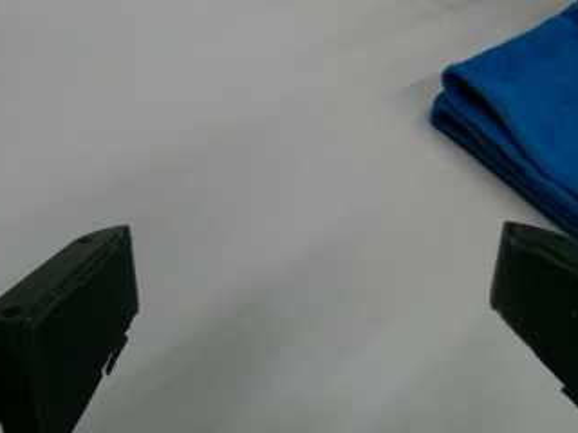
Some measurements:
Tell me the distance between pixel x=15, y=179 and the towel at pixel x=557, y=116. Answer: Around 26.6 cm.
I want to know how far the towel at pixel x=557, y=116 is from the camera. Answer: Around 20.9 cm.
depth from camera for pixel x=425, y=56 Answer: Around 25.5 cm.
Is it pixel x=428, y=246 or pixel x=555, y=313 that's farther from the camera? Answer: Pixel x=428, y=246.
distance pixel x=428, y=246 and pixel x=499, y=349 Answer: Around 4.8 cm.
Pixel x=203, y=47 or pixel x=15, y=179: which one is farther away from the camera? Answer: Pixel x=203, y=47.
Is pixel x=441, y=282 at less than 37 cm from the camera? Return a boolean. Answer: True
